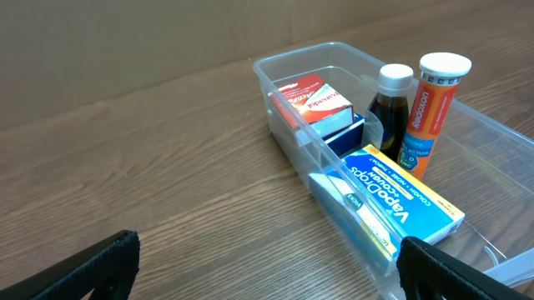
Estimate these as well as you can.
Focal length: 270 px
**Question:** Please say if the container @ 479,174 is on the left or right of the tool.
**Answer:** right

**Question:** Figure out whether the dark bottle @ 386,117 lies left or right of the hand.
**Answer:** right

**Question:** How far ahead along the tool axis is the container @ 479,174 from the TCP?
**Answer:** approximately 0.138 m

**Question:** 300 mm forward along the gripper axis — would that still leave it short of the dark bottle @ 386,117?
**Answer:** no

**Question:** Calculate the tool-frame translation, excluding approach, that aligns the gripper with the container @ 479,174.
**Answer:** right: 0.191 m / down: 0.054 m

